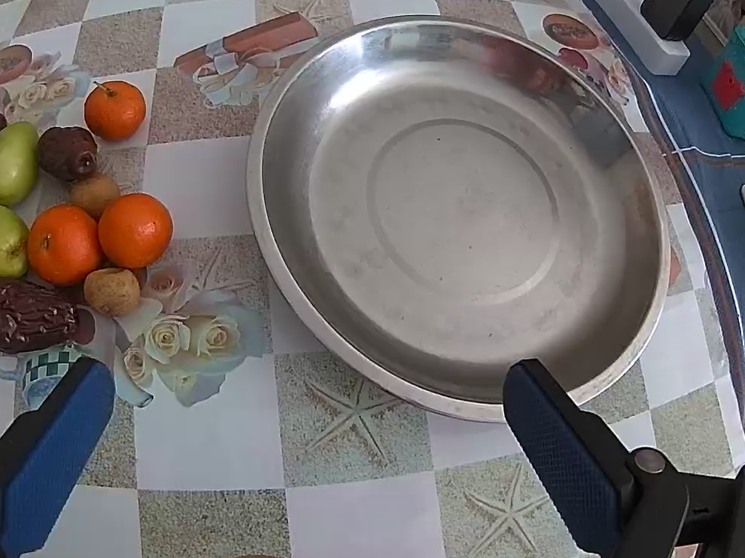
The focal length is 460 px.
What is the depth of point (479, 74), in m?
0.268
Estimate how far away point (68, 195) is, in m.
0.237
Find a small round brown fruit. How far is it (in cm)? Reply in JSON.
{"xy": [112, 292], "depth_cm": 19.2}
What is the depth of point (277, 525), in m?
0.167
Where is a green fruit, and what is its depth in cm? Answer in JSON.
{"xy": [7, 166], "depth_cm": 20.8}
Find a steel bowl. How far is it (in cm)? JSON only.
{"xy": [455, 210], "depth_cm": 23.7}
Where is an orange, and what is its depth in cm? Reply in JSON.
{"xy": [133, 227], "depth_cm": 19.6}
